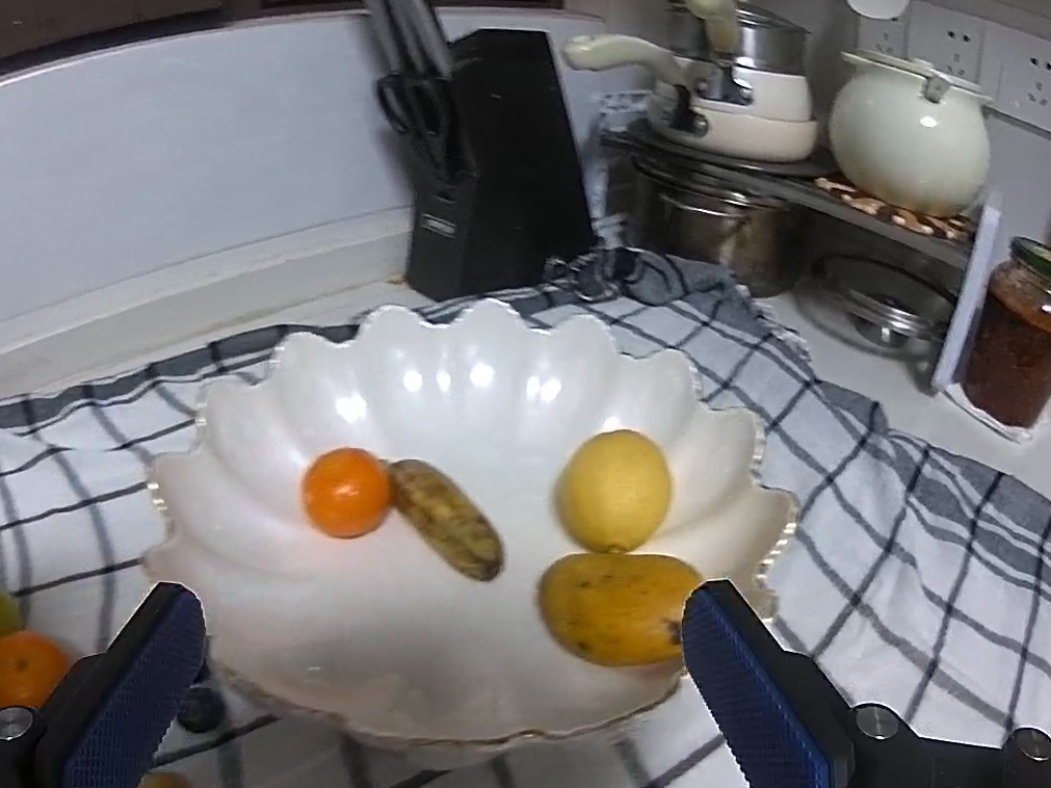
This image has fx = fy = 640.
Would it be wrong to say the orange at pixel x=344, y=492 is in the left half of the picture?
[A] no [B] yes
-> [A] no
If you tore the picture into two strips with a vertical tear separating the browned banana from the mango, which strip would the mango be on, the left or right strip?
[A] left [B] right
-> [B] right
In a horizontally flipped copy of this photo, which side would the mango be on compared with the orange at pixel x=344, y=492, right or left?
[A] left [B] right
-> [A] left
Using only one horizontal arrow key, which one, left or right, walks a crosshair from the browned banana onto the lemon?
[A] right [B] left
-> [A] right
